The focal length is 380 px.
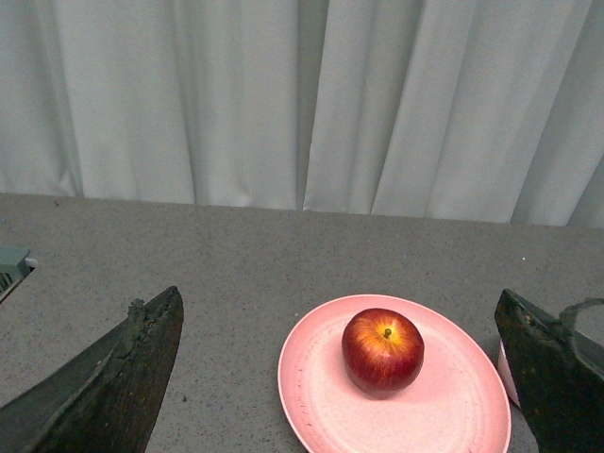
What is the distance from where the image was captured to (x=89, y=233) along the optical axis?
1.978 feet

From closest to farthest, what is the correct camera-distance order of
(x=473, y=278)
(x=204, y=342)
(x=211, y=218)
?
(x=204, y=342) → (x=473, y=278) → (x=211, y=218)

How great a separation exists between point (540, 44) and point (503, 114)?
0.342ft

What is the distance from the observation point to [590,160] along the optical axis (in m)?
0.640

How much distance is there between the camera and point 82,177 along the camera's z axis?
679 mm

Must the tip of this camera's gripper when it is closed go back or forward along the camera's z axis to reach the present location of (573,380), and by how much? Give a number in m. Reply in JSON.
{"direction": "back", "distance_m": 0.028}

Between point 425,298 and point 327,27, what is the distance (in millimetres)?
400

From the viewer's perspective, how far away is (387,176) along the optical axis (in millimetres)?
651

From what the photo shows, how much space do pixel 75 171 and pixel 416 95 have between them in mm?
609

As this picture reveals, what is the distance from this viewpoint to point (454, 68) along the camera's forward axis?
1.818 feet

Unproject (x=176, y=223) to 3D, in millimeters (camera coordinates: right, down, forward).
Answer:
(-213, -16, 640)

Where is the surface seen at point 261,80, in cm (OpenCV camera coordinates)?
(-6.0, -23.2, 57.4)

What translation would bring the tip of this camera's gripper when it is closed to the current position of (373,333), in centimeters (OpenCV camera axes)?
(5.9, 7.9, 25.9)

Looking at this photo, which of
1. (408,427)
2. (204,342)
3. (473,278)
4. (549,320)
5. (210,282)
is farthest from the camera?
(473,278)

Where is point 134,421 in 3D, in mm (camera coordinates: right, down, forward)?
(-34, 39, 77)

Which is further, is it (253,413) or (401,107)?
(401,107)

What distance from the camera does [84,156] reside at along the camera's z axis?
65.3 centimetres

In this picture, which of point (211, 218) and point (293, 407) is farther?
point (211, 218)

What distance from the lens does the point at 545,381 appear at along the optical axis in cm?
8.1

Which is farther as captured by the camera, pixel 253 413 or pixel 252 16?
pixel 252 16

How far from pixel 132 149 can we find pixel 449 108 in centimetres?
52.6

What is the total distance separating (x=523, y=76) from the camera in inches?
22.45

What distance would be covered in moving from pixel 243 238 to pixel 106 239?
214 mm

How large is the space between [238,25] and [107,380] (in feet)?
1.883

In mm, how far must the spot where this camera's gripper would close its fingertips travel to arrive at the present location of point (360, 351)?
275

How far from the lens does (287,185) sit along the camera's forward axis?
67.4cm

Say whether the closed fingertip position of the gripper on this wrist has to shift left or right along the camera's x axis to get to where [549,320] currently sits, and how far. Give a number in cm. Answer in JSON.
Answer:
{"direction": "right", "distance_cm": 4.6}
